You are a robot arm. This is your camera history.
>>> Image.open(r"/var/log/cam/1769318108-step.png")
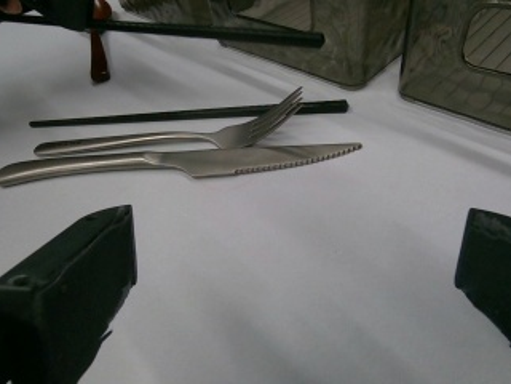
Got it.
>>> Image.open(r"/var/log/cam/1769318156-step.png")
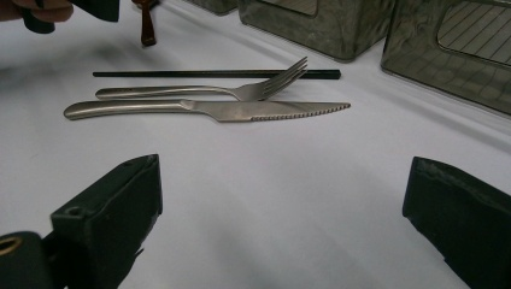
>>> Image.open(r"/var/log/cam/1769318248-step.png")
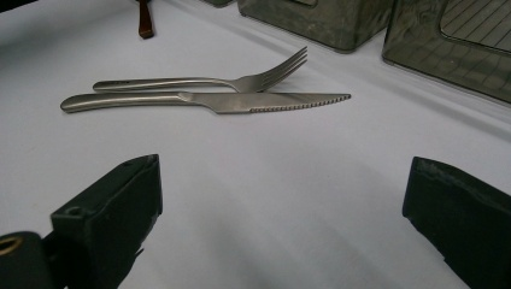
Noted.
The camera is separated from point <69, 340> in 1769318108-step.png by 6.3 centimetres.
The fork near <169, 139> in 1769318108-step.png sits 22.5 centimetres from the camera.
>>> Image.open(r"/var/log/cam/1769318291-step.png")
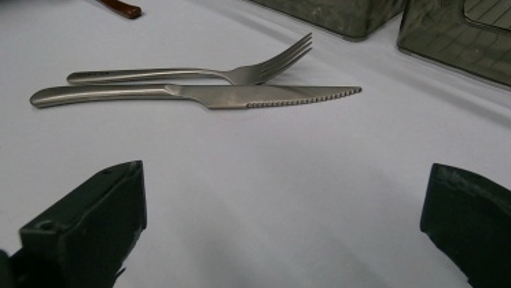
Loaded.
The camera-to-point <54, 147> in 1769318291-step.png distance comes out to 18.7 centimetres.
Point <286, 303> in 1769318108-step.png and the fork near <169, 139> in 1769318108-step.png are 13.3 centimetres apart.
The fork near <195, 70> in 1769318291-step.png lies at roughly 21.5 centimetres from the camera.
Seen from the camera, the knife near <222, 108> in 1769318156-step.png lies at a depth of 19.9 centimetres.
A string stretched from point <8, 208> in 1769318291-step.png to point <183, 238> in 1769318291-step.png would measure 10.5 centimetres.
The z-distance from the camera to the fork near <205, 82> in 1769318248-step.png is 21.4 centimetres.
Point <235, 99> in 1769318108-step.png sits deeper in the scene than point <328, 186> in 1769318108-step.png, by 6.6 centimetres.
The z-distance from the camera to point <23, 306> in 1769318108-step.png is 5.6 centimetres.
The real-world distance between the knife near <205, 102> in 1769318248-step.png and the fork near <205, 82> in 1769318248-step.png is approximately 2.6 centimetres.
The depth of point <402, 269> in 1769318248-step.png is 11.2 centimetres.
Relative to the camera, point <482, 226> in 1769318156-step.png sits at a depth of 6.6 centimetres.
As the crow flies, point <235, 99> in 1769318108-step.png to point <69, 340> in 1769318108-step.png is 20.5 centimetres.
